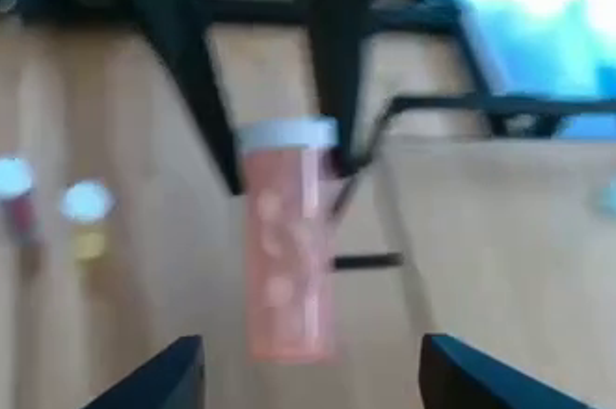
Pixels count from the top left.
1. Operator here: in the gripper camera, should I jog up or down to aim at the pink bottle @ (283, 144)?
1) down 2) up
2)
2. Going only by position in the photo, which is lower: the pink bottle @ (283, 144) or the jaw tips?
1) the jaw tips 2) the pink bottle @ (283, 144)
1)
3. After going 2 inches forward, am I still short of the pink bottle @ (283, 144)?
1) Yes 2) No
2)
